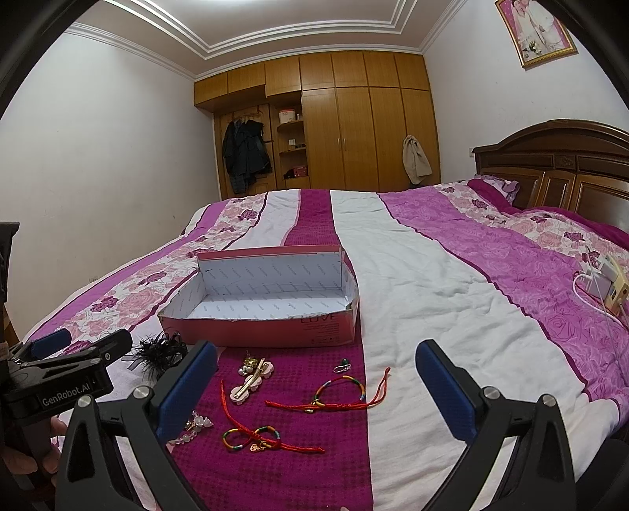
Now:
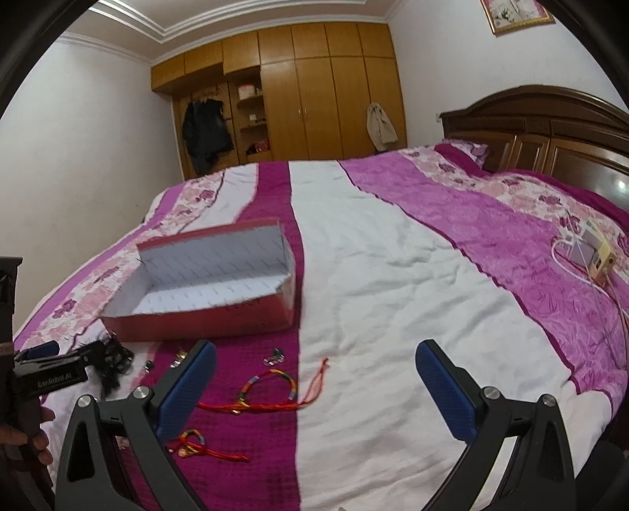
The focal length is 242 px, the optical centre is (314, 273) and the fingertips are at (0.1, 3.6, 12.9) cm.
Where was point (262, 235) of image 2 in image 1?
[323, 260]
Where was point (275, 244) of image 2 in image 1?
[335, 269]
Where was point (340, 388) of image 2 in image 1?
[401, 392]
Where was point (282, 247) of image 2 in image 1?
[340, 272]
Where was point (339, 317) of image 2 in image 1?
[396, 335]
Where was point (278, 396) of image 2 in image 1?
[349, 398]
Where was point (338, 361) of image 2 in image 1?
[397, 372]
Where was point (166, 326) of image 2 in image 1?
[235, 332]
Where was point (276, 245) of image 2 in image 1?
[335, 269]
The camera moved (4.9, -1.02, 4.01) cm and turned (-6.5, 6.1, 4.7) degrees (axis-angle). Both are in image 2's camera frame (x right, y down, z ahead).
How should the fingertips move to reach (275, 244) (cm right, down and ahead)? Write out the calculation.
Match in image 1: (335, 269)
Lens distortion: small
With the camera's turn undone = (335, 269) rotated by (6.5, -6.1, -4.7) degrees = (308, 241)
Disparity in x = 308 - 275 = 33 px
Pixels from centre = 308 - 314 = -6 px
Depth = (focal length * move right - pixels from centre * move ahead) / disparity = (242 * 4.9 - (-6) * 4.01) / 33 = (1185.8 - (-24.06)) / 33 = 1209.86 / 33 = 36.7 cm
Right of the camera = (x - centre x) * depth / focal length = (275 - 314) * 36.7 / 242 = -5.9 cm
Down from the camera = (y - centre y) * depth / focal length = (244 - 273) * 36.7 / 242 = -4.4 cm
From the fingertips = (right, down, depth) - fingertips = (-5.9, -4.4, 36.7) - (0.1, 3.6, 12.9) = (-6.0, -8.0, 23.8) cm
Between the fingers? no
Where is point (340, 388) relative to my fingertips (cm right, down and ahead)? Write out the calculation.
Match in image 1: (401, 392)
Lens distortion: too large to triangulate
Estimated depth ~ 18.3 cm
Right of the camera ~ 2.2 cm
Down from the camera ~ 9.5 cm
From the fingertips = (right, down, depth) - fingertips = (2.2, 9.5, 18.3) - (0.1, 3.6, 12.9) = (2.1, 5.9, 5.4) cm
Between the fingers? no
